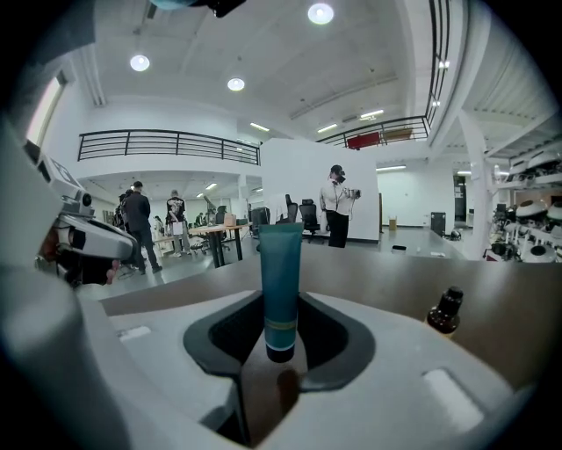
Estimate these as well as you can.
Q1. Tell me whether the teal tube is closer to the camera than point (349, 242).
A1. yes

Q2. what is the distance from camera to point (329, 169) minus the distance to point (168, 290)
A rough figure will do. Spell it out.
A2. two hundred ninety-six centimetres

